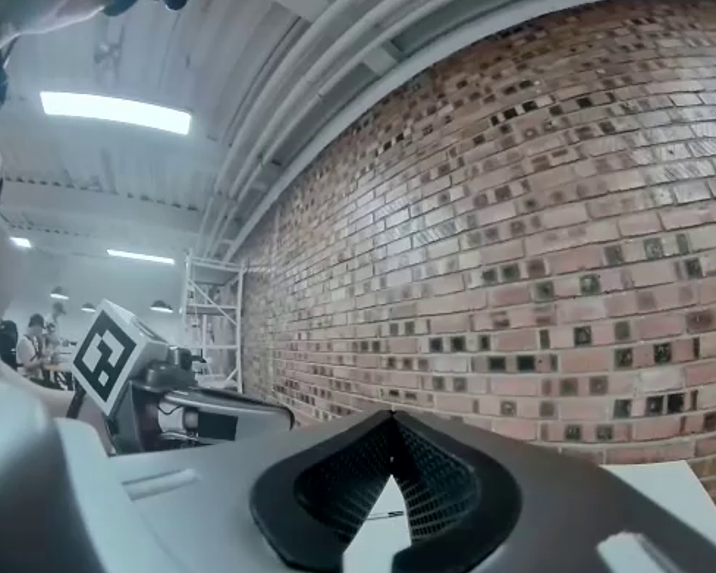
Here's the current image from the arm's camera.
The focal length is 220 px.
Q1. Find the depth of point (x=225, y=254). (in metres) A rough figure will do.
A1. 3.9 m.

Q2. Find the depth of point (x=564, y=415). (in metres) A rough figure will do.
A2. 0.3 m.

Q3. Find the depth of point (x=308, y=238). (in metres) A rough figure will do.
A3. 1.4 m.

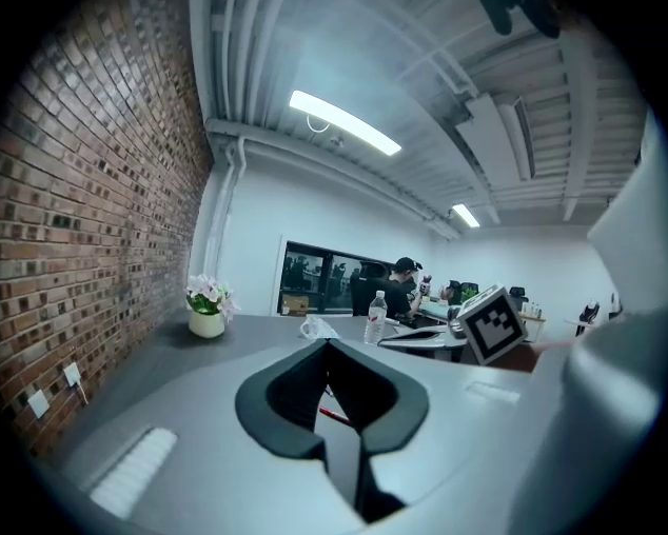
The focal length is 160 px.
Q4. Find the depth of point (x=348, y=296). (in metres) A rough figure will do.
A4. 3.2 m.

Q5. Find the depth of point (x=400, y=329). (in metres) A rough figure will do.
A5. 0.8 m.

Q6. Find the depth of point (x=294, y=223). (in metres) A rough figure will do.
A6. 2.4 m.

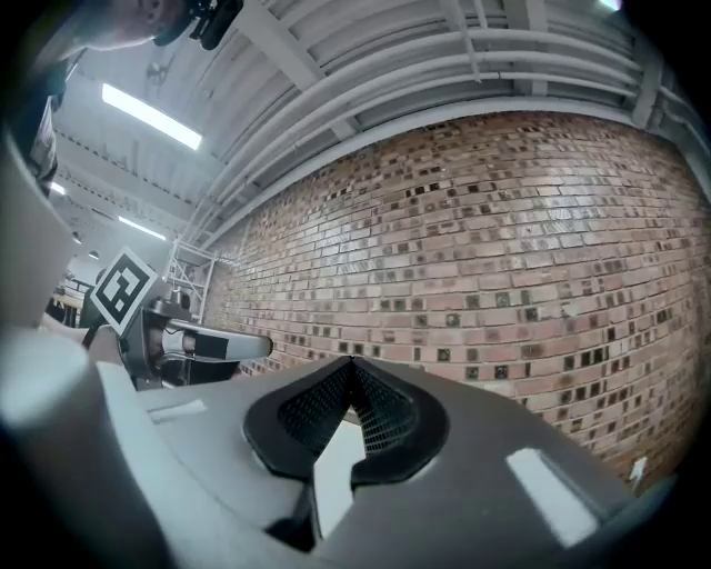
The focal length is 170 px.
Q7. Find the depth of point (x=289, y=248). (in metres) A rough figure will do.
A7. 1.1 m.

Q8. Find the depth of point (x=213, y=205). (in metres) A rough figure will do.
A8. 1.9 m.

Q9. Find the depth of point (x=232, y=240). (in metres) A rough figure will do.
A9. 1.9 m.

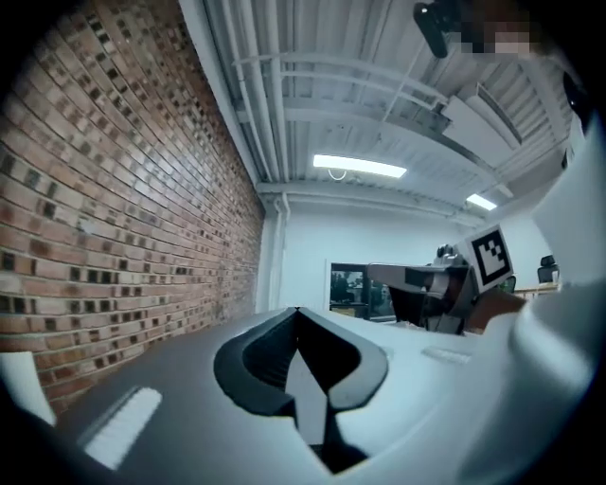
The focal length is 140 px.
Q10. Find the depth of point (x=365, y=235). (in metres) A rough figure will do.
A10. 2.8 m.

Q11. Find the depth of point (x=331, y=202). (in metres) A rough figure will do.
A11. 2.5 m.

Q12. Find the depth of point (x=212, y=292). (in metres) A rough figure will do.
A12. 1.2 m.

